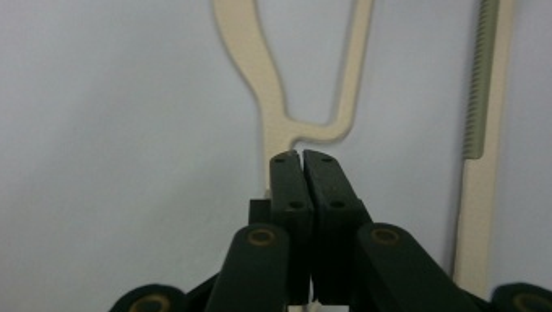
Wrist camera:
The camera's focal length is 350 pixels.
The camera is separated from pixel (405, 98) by 5.4 inches.
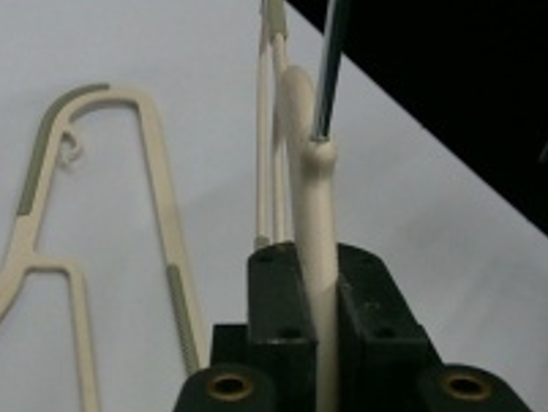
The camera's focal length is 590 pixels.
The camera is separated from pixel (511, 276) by 18.2 inches.
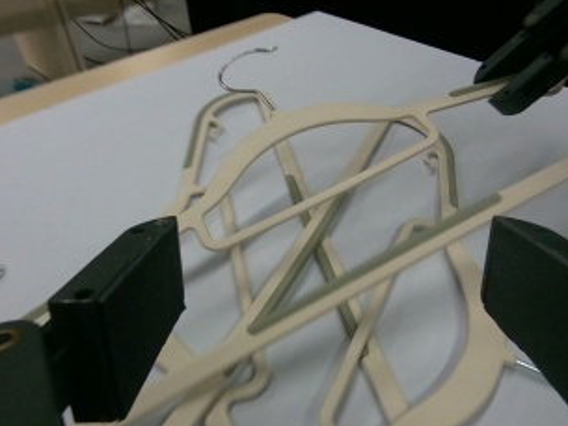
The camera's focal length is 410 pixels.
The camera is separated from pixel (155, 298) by 3.4 inches.
